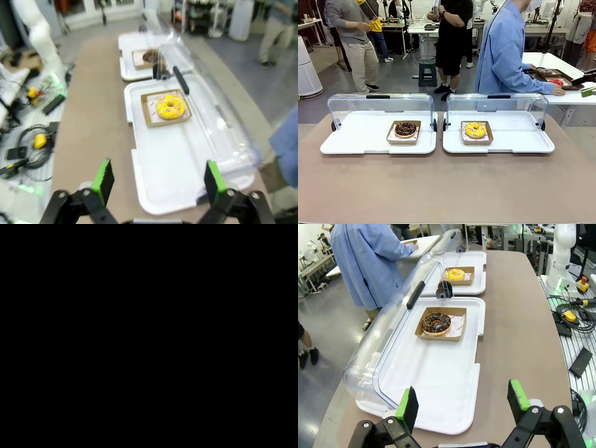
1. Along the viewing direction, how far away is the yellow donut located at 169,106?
Estimated at 54.2 cm.
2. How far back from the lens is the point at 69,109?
60.5 cm, roughly.
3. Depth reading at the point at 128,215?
About 35.7 cm.
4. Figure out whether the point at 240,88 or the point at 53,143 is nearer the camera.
The point at 53,143 is nearer the lens.
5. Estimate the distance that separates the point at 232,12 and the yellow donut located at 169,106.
That's roughly 345.3 cm.
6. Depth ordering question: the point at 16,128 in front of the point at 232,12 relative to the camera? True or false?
true
